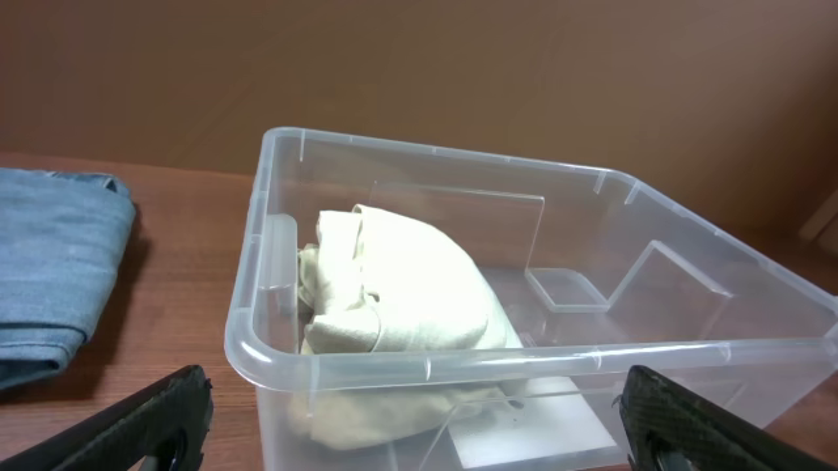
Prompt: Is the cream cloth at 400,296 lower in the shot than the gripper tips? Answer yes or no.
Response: no

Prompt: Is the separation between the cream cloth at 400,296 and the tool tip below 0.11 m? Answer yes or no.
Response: no

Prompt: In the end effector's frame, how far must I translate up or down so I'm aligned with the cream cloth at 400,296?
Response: 0.083 m down

